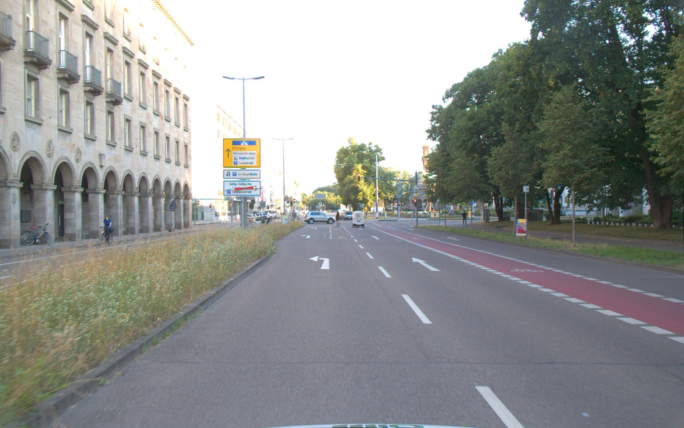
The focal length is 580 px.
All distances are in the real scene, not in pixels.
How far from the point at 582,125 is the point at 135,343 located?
2430cm

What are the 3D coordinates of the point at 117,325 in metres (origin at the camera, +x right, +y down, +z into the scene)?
(-2.46, 1.16, 6.15)

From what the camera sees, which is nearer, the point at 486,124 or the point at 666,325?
the point at 666,325

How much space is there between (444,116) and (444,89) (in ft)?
8.92

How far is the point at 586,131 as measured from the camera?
26695 mm

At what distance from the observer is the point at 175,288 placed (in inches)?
324

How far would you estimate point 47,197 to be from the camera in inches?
1269

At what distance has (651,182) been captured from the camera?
32284mm

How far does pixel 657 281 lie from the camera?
43.8 ft

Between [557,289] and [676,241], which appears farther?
[676,241]

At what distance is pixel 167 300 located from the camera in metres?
7.27

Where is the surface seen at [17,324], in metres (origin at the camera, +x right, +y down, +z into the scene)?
(-3.01, 0.99, 5.24)

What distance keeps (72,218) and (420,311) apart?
1279 inches

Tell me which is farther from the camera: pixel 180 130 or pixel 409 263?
pixel 180 130

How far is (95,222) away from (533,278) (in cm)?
3367

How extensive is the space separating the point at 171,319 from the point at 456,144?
44.4 m

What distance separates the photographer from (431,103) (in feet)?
208

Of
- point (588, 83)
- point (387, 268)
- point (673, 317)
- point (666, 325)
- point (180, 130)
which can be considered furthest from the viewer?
point (180, 130)

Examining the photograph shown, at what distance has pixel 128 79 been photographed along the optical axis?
4599 cm

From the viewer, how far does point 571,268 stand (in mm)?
16523

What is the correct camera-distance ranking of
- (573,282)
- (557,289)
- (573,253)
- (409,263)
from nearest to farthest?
(557,289), (573,282), (409,263), (573,253)

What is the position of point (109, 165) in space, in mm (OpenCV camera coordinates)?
(-17086, -3081, 41362)

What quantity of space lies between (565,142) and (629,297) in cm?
1644
